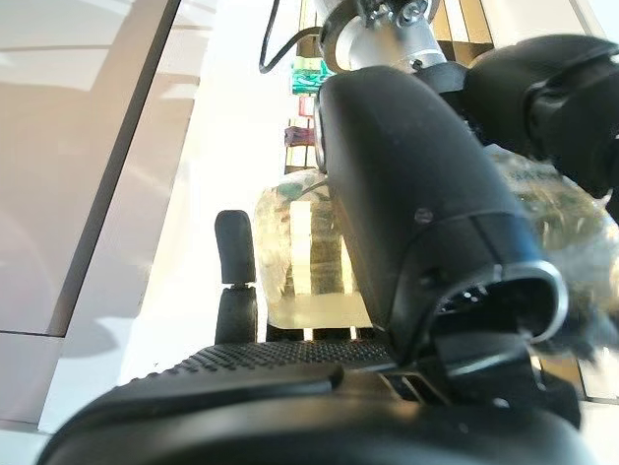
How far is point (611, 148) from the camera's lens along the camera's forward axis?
73 millimetres

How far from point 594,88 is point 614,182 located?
0.97 inches

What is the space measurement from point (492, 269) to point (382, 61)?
0.525 ft

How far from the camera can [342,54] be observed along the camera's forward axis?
18.5cm

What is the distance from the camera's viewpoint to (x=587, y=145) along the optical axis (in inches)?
3.03

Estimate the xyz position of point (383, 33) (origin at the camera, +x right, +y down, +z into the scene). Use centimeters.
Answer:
(4.1, -11.0, 16.5)

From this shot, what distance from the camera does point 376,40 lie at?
16.8 centimetres

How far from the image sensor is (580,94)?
78mm

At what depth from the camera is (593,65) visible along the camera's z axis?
80 millimetres

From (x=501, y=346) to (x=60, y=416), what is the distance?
0.228 metres

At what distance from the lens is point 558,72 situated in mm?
83

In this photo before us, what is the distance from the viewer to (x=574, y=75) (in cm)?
8.1

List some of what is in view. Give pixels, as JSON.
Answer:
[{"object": "bottle", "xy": [310, 256]}]

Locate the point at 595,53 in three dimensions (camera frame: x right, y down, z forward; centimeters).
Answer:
(7.8, -4.9, 8.0)
